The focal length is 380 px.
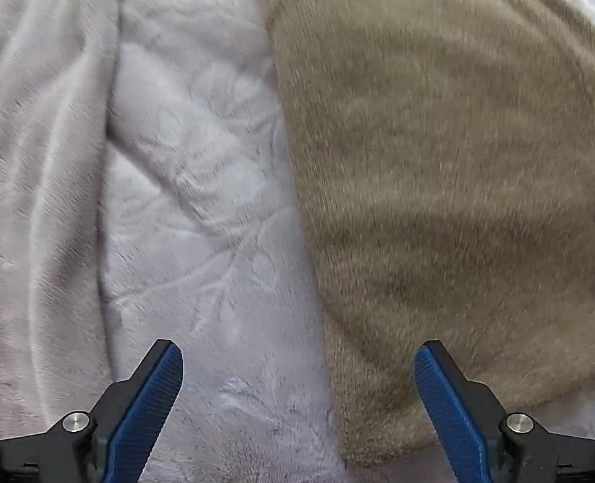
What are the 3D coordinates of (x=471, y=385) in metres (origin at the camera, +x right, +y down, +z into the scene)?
(0.044, 0.036, 0.084)

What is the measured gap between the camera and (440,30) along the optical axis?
146mm

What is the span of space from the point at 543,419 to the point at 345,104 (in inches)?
7.48

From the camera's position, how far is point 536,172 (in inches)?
5.58

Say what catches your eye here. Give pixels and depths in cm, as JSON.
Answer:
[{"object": "tan knit sweater", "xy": [454, 168], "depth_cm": 13.9}, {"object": "lavender blanket", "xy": [202, 206], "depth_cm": 17.0}]

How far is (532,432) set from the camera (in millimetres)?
63

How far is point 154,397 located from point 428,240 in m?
0.106

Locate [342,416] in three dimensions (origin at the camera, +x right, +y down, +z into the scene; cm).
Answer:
(1.7, 6.7, 13.5)

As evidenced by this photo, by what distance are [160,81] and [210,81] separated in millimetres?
27

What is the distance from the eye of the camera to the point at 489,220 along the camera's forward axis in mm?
137

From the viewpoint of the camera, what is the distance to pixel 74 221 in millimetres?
152

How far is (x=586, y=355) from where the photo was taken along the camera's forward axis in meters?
0.140

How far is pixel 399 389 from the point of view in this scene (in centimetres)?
12.8

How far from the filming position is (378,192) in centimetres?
13.7

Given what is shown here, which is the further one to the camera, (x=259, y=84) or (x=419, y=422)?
(x=259, y=84)

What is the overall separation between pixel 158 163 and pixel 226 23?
0.088m

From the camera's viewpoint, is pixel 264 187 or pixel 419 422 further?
pixel 264 187

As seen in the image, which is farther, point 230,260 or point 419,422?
point 230,260
